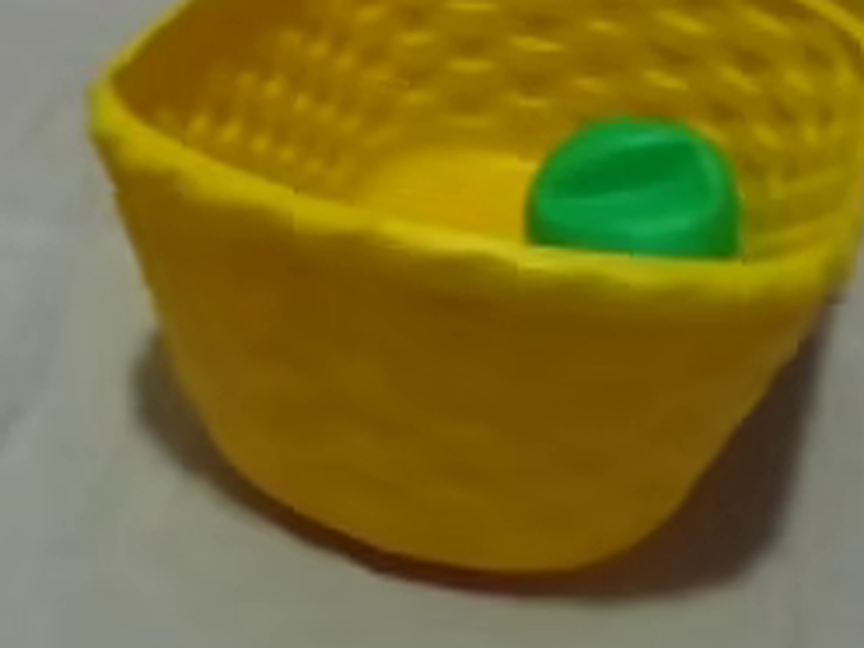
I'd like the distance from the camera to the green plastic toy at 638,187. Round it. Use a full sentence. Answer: The z-distance from the camera to the green plastic toy at 638,187 is 39 centimetres.
